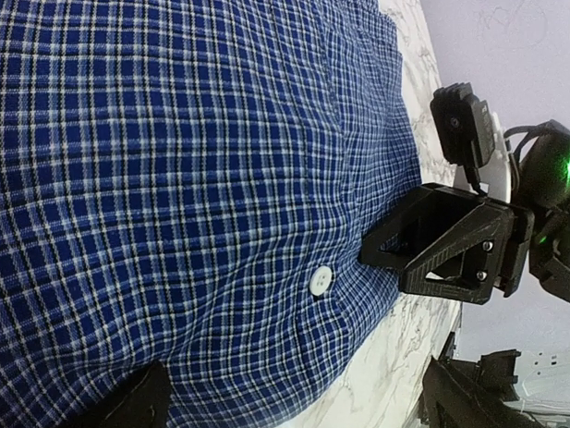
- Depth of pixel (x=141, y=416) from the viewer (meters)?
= 0.074
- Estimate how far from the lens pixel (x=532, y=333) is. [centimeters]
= 49.7
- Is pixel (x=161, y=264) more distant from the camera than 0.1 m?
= no
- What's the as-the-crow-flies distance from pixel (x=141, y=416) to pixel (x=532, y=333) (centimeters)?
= 74.8
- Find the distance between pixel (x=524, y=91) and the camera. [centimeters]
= 43.9
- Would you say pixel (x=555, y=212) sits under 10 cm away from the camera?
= no
